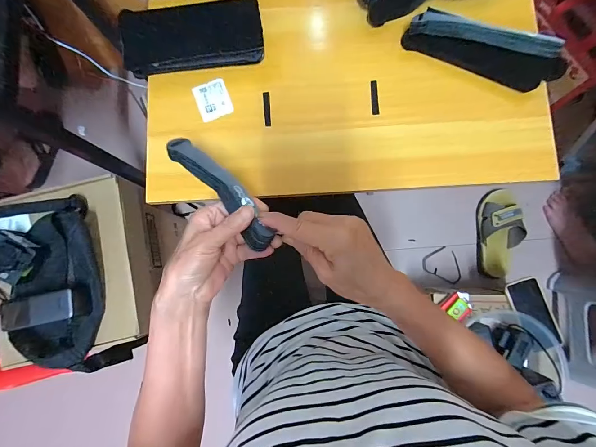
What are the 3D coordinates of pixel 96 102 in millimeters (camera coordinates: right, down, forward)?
(-653, -392, 991)

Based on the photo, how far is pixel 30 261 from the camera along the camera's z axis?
0.553 meters

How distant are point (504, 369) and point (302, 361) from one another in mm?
206

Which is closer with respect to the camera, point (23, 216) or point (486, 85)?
point (486, 85)

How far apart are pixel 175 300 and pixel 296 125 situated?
0.301 meters

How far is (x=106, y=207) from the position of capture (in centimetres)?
59.6

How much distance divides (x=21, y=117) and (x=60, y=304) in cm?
71.1

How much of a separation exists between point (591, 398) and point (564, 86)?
810 mm

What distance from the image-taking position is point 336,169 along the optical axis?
0.447 m

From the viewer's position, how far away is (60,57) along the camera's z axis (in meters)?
0.862

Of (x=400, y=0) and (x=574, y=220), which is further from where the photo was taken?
(x=574, y=220)

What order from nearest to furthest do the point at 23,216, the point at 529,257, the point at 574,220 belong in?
the point at 23,216 → the point at 574,220 → the point at 529,257

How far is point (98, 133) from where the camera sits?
3.389 feet

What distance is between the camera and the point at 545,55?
1.281 ft

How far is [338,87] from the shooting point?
0.446 meters

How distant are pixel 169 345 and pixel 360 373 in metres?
0.183

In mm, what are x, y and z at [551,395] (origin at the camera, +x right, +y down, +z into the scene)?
(477, 323, 537)

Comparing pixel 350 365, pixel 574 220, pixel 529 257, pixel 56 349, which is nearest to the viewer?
pixel 350 365

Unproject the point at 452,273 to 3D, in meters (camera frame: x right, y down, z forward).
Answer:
(0.466, 0.152, 0.878)

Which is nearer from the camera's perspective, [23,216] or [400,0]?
[400,0]

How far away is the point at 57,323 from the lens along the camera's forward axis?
20.88 inches

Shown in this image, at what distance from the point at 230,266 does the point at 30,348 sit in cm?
47.9

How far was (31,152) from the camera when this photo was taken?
956 millimetres
